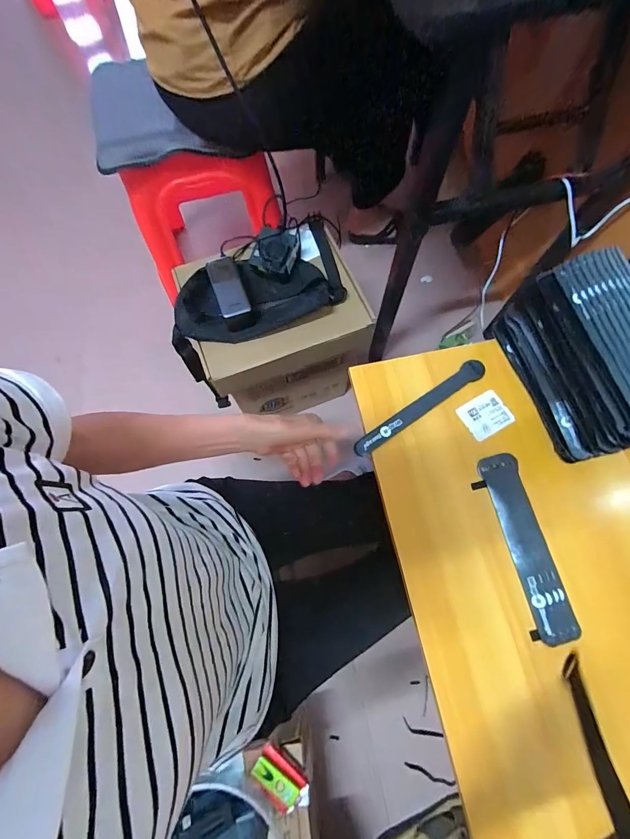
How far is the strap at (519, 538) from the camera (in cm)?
40.0
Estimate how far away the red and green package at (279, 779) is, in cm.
57.5
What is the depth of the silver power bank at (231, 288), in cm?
63.9
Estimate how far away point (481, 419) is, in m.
0.45
